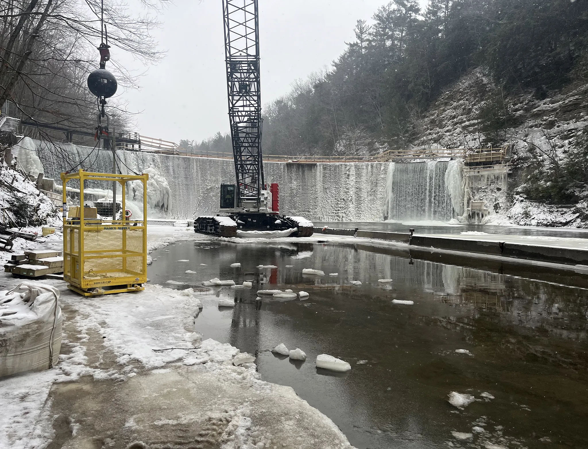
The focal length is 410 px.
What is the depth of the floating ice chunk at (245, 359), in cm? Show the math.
Opposite edges: (232, 362), (255, 357)
Real span ~ 22.6 cm
Apparent span = sqrt((255 - 232)**2 + (362 - 357)**2) = 24 px
Distance from the camera = focal length * real span / apparent span = 410 * 22.6 / 24 = 386.1 cm
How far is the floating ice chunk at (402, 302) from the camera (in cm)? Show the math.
Opposite edges: (391, 301), (414, 303)
Real span ~ 35.4 cm
Apparent span = sqrt((414 - 391)**2 + (303 - 301)**2) = 23 px
Distance from the camera = focal length * real span / apparent span = 410 * 35.4 / 23 = 631.0 cm
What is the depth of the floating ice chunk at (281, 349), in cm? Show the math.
Opposite edges: (272, 349), (289, 353)
Real span ~ 18.7 cm
Apparent span = sqrt((289 - 272)**2 + (353 - 349)**2) = 17 px
Distance from the camera = focal length * real span / apparent span = 410 * 18.7 / 17 = 451.0 cm
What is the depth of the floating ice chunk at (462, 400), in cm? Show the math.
Opposite edges: (447, 395), (474, 400)
Real span ~ 21.6 cm
Apparent span = sqrt((474 - 447)**2 + (400 - 395)**2) = 27 px
Distance from the camera = focal length * real span / apparent span = 410 * 21.6 / 27 = 328.0 cm
